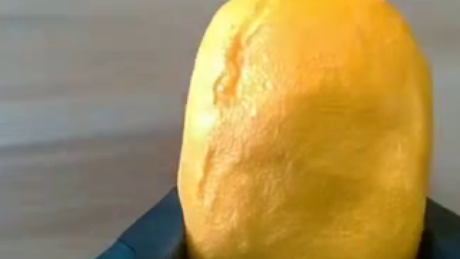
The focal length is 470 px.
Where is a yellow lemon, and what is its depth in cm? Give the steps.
Position in the image: (305, 156)
Edges: (182, 153), (427, 182)
Span in pixels = √((427 − 182)² + (182 − 153)²) = 247 px
True span ≈ 4.3 cm
Distance from the camera = focal length × true span ÷ span in pixels = 470 × 4.3 ÷ 247 = 8.2 cm
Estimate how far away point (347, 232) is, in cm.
7.5
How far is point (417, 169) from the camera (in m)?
0.078
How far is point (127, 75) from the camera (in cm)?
14.1
